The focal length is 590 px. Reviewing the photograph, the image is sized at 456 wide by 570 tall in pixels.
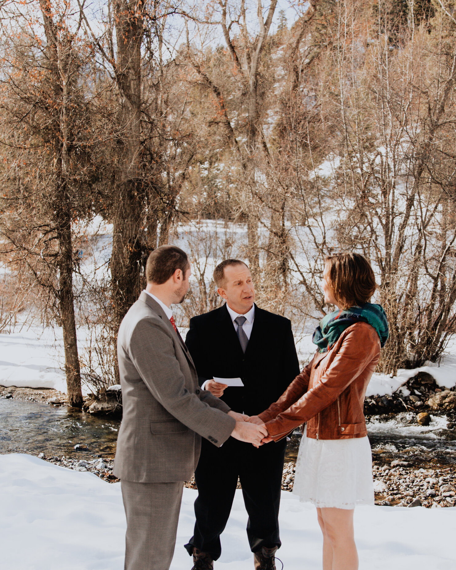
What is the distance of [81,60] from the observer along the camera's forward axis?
10.5 metres

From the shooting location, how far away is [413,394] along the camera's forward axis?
10744 mm

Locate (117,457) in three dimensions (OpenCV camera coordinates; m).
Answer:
(-0.49, 0.77, 2.75)

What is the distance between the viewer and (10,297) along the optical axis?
615 inches

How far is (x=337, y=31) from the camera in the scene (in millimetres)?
13865

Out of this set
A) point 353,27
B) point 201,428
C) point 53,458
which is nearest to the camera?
point 201,428

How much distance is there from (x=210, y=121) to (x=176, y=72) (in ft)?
12.5

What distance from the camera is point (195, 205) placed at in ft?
63.7

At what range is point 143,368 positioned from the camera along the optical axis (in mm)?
2618

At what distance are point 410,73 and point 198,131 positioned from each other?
337 inches

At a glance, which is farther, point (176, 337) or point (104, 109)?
point (104, 109)

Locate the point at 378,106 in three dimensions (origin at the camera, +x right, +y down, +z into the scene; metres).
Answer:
(3.01, -3.60, 11.59)

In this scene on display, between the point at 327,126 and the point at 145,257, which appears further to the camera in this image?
the point at 327,126

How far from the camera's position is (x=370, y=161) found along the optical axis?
11.5 m

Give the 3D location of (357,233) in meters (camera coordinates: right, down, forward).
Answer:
(2.60, -1.03, 11.78)

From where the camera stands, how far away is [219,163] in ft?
82.0

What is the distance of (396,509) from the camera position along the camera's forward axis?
15.8ft

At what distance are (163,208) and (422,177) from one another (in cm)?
516

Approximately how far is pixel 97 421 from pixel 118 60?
600cm

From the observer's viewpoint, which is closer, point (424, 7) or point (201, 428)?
point (201, 428)

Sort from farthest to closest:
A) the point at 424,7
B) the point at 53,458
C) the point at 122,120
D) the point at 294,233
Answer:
the point at 424,7, the point at 294,233, the point at 122,120, the point at 53,458

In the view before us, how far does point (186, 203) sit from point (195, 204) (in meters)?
3.65

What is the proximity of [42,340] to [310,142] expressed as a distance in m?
8.79
